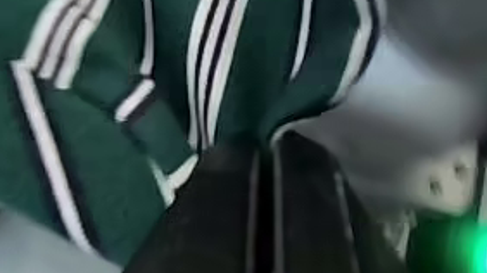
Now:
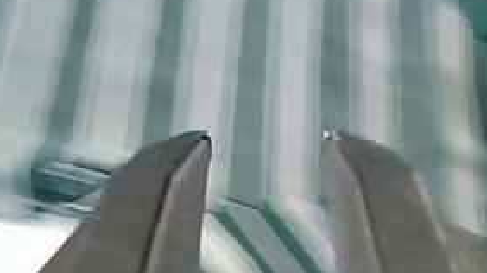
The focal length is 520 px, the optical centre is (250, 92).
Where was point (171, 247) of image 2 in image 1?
on the gripper
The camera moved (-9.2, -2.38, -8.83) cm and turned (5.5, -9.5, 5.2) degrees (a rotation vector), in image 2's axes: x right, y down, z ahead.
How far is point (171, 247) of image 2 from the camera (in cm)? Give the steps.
In image 1: it moves with the camera, so can't triangulate
Estimated depth ≈ 7.1 cm
